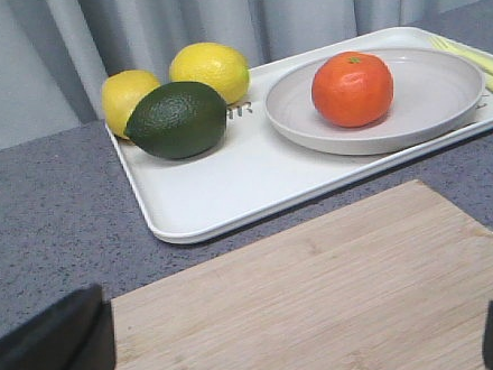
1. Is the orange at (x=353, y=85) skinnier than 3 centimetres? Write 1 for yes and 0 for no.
0
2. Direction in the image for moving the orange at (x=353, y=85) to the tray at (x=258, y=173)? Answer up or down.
Down.
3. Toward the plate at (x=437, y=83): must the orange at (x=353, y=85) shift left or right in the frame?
Right.
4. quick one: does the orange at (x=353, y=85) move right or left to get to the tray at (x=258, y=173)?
Left.
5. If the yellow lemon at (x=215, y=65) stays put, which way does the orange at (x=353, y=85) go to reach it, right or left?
Left.
